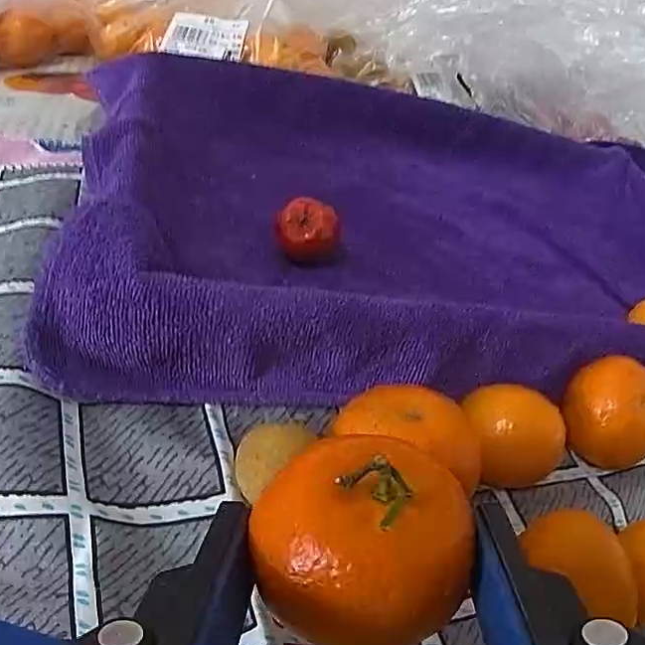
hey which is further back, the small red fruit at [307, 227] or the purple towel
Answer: My answer is the purple towel.
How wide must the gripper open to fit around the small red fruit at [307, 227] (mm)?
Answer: Approximately 23 mm.
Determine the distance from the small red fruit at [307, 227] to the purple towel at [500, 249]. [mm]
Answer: About 114 mm, straight-line.
